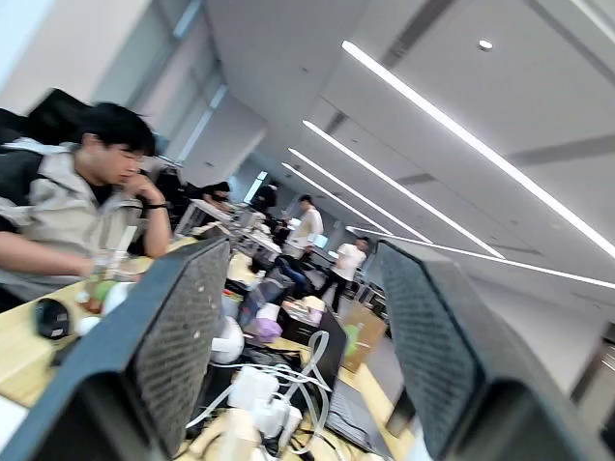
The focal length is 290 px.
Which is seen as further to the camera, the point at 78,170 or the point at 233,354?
the point at 78,170

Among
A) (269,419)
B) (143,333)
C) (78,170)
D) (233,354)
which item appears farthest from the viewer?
(78,170)

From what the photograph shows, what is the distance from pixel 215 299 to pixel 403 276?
55mm

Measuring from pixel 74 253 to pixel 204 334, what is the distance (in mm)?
1016

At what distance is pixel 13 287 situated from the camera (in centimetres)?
72.9

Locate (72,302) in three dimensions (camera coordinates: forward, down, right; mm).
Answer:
(627, 156, -509)

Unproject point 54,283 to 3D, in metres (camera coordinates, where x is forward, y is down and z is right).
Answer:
(0.788, 0.146, -0.688)

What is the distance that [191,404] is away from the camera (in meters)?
0.073

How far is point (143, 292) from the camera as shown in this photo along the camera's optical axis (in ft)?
0.204

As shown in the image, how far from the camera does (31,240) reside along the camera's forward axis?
30.09 inches

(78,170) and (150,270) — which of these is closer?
(150,270)

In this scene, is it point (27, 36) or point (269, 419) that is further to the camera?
point (27, 36)

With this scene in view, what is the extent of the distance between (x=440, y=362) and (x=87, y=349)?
2.64 inches

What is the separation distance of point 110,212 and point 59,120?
0.304 meters

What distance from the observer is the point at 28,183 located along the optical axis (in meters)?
0.753

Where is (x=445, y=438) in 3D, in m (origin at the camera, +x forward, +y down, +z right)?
(0.058, 0.041, 0.027)

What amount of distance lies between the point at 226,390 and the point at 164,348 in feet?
2.074

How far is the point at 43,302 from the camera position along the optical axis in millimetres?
533

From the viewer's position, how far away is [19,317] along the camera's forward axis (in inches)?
19.78

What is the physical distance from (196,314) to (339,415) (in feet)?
3.068

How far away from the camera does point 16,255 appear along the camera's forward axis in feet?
2.243

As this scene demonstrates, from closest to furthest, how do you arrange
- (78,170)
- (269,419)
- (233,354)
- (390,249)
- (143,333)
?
(143,333), (390,249), (269,419), (233,354), (78,170)

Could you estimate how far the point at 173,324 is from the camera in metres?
0.063
